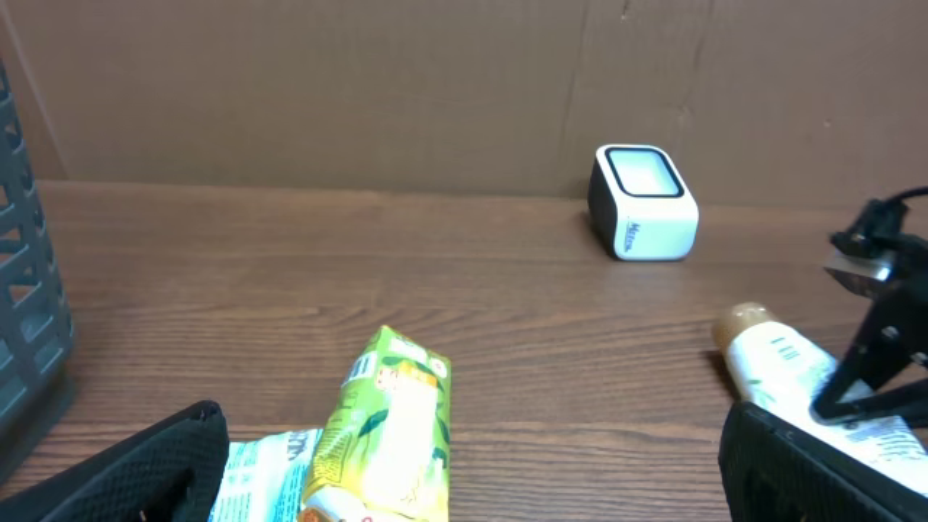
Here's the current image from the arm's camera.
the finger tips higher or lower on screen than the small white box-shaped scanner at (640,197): lower
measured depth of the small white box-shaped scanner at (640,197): 48 cm
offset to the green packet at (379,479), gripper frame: 4 cm to the left, 12 cm down, 8 cm forward
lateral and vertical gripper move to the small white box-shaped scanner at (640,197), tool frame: 18 cm to the right, 8 cm down
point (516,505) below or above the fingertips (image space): below
